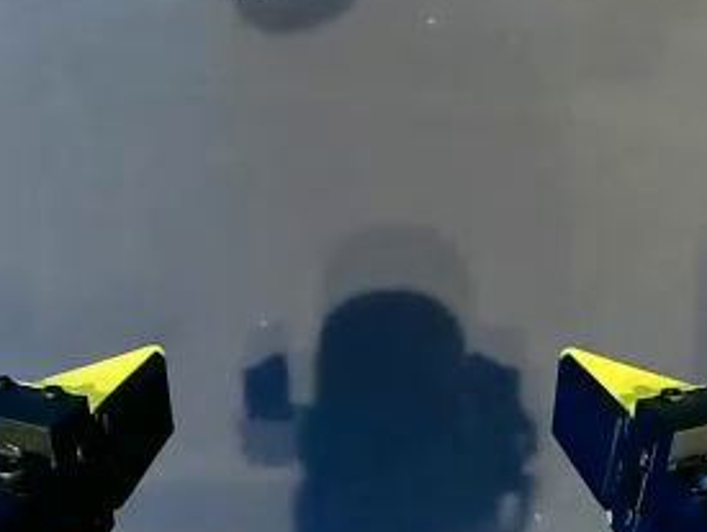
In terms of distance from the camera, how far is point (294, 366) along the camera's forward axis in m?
0.253

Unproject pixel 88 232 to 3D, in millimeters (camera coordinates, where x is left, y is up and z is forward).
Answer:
(140, 13, 264)

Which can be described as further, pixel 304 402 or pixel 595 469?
pixel 304 402

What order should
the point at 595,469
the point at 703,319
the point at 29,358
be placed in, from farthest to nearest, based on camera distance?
the point at 29,358 → the point at 703,319 → the point at 595,469

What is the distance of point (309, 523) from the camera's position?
0.250 meters

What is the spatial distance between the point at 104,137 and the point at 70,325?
0.103 metres

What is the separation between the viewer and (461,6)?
250 mm

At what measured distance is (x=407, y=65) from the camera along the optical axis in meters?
0.252

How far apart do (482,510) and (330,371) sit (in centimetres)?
10.3

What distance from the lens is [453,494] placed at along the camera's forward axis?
0.245 meters

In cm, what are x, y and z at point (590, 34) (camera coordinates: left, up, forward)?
(-12.4, 11.6, 24.3)

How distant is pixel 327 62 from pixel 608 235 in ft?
0.534

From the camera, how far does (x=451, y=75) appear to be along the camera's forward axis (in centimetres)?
24.9

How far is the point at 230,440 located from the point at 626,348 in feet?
0.644

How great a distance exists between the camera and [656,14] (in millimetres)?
240

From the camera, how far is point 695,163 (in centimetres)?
23.7

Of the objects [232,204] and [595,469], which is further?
[232,204]

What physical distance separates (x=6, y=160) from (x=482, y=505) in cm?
32.0

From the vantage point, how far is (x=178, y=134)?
0.261 metres

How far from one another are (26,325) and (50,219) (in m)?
0.062

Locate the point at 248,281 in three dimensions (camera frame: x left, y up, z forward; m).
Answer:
(0.050, -0.008, 0.256)

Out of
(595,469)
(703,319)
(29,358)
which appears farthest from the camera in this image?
(29,358)
